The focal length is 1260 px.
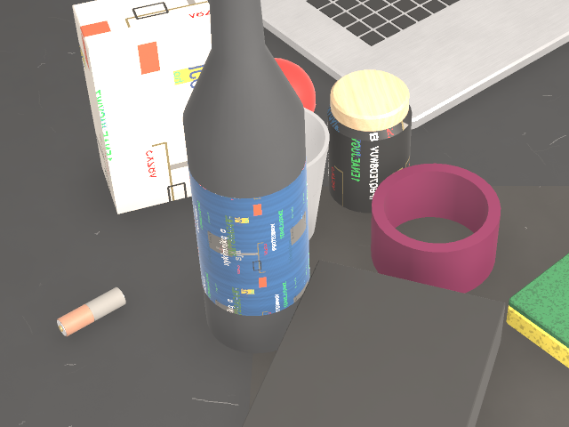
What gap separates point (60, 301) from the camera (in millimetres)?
928

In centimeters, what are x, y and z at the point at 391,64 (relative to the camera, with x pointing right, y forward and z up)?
(9.4, 109.8, 13.0)

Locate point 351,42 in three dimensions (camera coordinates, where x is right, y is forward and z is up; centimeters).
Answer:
(6.0, 112.4, 15.3)

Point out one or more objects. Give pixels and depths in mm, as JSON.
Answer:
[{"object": "box", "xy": [142, 91], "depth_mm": 918}, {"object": "jar", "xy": [366, 135], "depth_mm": 922}]

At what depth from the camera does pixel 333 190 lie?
0.979 meters

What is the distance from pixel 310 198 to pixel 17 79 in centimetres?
34.5

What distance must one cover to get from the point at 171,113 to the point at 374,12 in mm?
295

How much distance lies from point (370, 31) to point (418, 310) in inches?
14.40

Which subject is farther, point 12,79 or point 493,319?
point 12,79

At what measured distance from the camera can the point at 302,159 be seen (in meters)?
0.792

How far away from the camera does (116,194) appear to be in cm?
97.7

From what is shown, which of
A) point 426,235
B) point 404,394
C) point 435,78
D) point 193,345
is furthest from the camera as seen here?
point 435,78

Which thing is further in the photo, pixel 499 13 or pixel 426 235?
pixel 499 13

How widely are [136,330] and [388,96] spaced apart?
0.251m

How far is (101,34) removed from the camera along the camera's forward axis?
0.894m

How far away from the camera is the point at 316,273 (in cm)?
87.8

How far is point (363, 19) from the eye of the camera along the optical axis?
3.767 feet

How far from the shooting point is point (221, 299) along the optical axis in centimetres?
85.5
